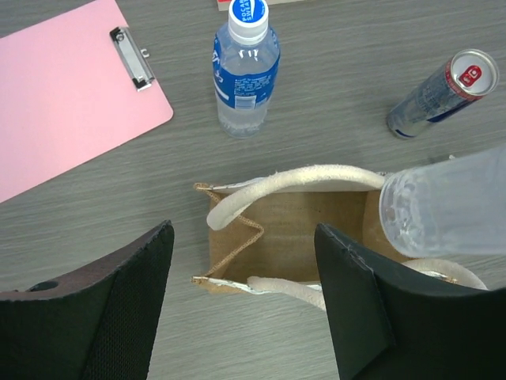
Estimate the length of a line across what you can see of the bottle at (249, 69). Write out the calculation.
Actual size: about 5.8 cm
Opposite edges: (213, 69), (277, 69)
Size in the image = 277 - 213 = 64 px
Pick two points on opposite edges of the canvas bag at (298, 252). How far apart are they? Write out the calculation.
Actual size: about 8.6 cm
Opposite edges: (285, 171), (306, 301)
Size in the image = sqrt((306 - 285)^2 + (301 - 171)^2) = 132 px
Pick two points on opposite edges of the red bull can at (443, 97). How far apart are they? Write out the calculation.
Actual size: about 4.9 cm
Opposite edges: (430, 77), (454, 113)
Size in the image = sqrt((454 - 430)^2 + (113 - 77)^2) = 43 px
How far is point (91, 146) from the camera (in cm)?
40.9
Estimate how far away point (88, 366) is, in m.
0.070
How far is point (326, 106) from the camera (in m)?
0.438
